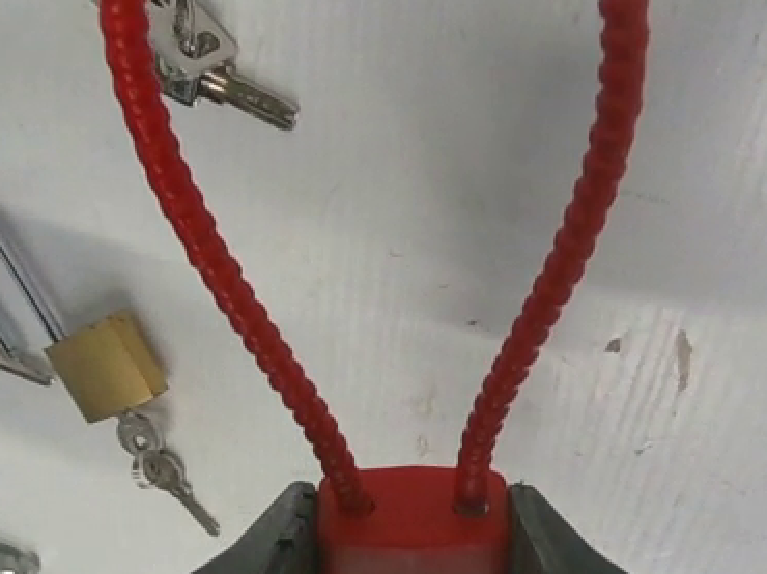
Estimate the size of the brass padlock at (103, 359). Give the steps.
Real span ≈ 2.6 cm
Edges: (87, 326), (128, 410)
Span in pixels = sqrt((128 - 87)^2 + (410 - 326)^2) = 93 px
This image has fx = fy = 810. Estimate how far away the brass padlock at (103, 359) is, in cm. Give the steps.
Distance from the camera = focal length * real span / span in pixels = 810 * 2.6 / 93 = 22.6 cm
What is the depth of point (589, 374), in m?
0.20
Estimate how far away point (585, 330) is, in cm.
19.6
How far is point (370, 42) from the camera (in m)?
0.18
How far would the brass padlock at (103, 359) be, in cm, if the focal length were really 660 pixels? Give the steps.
Distance from the camera = focal length * real span / span in pixels = 660 * 2.6 / 93 = 18.5 cm
